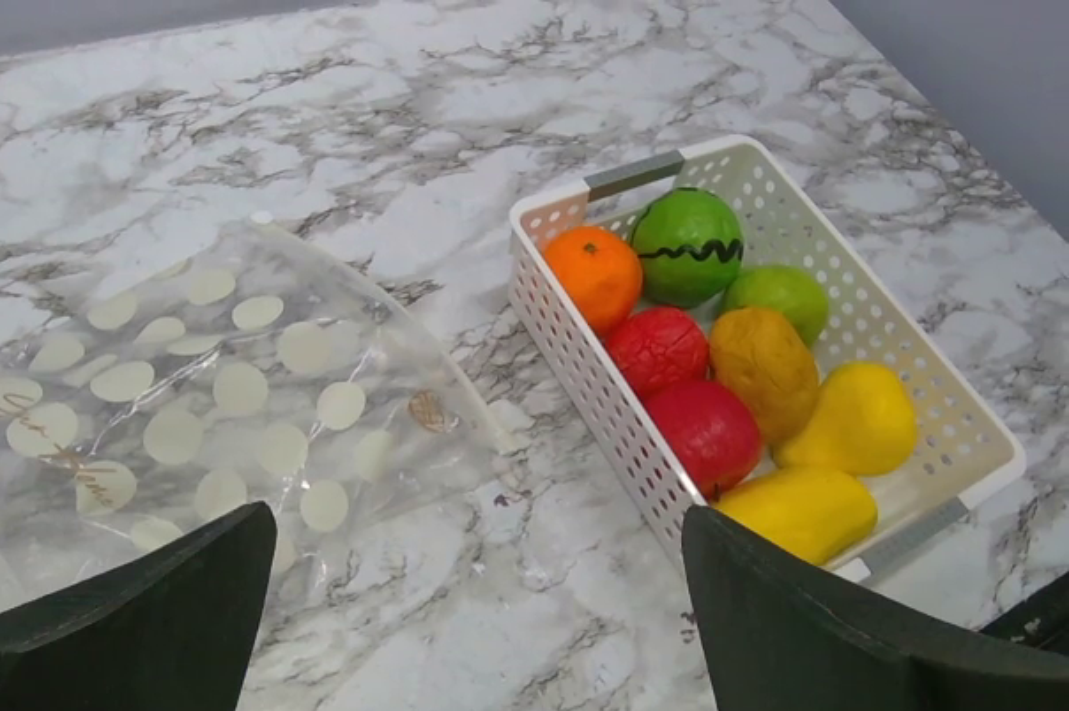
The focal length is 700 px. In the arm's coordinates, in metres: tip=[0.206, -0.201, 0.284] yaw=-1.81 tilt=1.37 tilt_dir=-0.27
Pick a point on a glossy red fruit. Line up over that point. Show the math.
Glossy red fruit: at (657, 345)
Going straight down, the gripper lands at: (430, 693)
Offset right in the image ≈ 0.128 m
Offset up in the image ≈ 0.199 m
Image right, in the arm's axes = (cos(yaw), sin(yaw)) = (cos(-1.81), sin(-1.81)) = (-0.237, -0.972)
Image up, in the arm's axes = (-sin(yaw), cos(yaw)) = (0.972, -0.237)
Move = offset right · image right + offset up · image up = 0.128 · (-0.237, -0.972) + 0.199 · (0.972, -0.237) = (0.163, -0.172) m
Target = tip + move = (0.206, -0.201) + (0.163, -0.172) = (0.369, -0.373) m
Length of the move = √(0.163² + (-0.172)²) = 0.237 m
Lined up to begin with (within 0.02 m)? 0.237 ≥ 0.02, so no
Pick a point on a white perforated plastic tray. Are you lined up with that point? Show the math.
White perforated plastic tray: at (969, 455)
Going straight down, the gripper lands at: (430, 693)
Offset right in the image ≈ 0.330 m
Offset up in the image ≈ 0.139 m
Image right, in the arm's axes = (cos(yaw), sin(yaw)) = (cos(-1.81), sin(-1.81)) = (-0.237, -0.972)
Image up, in the arm's axes = (-sin(yaw), cos(yaw)) = (0.972, -0.237)
Move = offset right · image right + offset up · image up = 0.330 · (-0.237, -0.972) + 0.139 · (0.972, -0.237) = (0.057, -0.354) m
Target = tip + move = (0.206, -0.201) + (0.057, -0.354) = (0.263, -0.555) m
Length of the move = √(0.057² + (-0.354)²) = 0.359 m
Lined up (within 0.02 m)? 0.359 ≥ 0.02, so no
